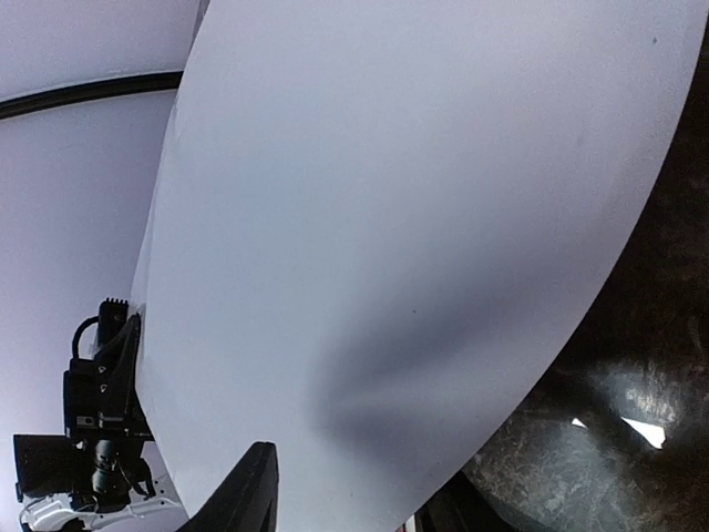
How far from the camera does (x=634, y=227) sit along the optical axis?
2.66 inches

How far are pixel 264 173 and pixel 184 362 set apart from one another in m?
0.118

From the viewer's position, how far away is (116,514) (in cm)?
41.8

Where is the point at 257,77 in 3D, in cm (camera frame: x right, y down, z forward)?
(-4.1, -9.0, 16.2)

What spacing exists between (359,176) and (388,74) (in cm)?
3.4

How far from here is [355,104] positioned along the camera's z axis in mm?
117

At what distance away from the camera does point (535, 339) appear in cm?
7.7

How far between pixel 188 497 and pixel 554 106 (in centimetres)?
25.7

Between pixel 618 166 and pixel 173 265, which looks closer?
pixel 618 166

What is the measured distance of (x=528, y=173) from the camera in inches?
3.08

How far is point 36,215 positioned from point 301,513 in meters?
0.790

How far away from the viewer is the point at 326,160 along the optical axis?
126 millimetres

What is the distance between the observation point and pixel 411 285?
10.1cm

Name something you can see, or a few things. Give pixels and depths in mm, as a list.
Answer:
- table (620, 421): 75 mm

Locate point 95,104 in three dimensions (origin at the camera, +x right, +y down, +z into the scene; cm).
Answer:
(-53.7, -35.0, 64.9)

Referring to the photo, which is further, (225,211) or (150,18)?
(150,18)

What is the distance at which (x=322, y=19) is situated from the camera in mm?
131

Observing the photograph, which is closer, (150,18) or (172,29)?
(150,18)
